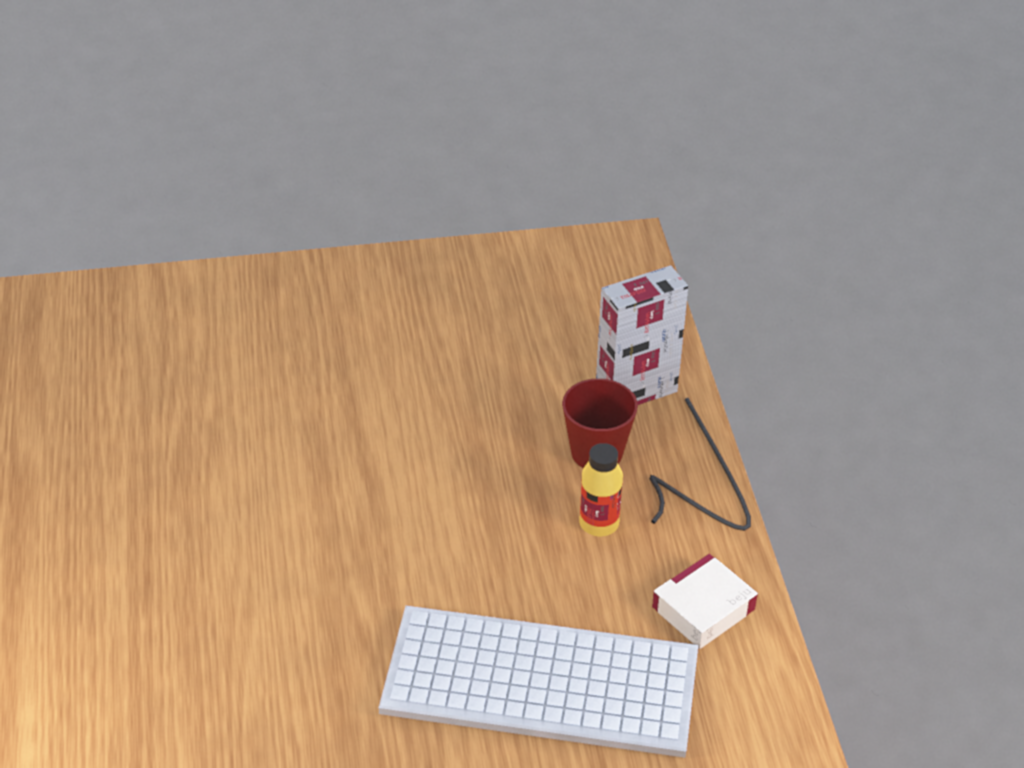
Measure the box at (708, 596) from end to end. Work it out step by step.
True span ≈ 8.5 cm
Edge pixels: (671, 623), (736, 577)
Span in the image = √((736 − 671)² + (623 − 577)²) = 80 px
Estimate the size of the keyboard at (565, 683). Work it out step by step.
True span ≈ 30.0 cm
Edge pixels: (391, 660), (691, 701)
Span in the image = √((691 − 391)² + (701 − 660)²) = 303 px
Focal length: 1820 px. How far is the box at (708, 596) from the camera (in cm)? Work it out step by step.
Distance from the camera = focal length × true span / span in the image = 1820 × 8.5 / 80 = 193.4 cm
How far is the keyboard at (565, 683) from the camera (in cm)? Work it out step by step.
Distance from the camera = focal length × true span / span in the image = 1820 × 30.0 / 303 = 180.2 cm
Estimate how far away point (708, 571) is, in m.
1.89
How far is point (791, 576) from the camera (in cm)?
285.4
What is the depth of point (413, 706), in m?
1.78
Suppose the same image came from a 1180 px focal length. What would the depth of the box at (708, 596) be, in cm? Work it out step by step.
Distance from the camera = focal length × true span / span in the image = 1180 × 8.5 / 80 = 125.4 cm
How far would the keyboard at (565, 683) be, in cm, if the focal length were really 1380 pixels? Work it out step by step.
Distance from the camera = focal length × true span / span in the image = 1380 × 30.0 / 303 = 136.6 cm
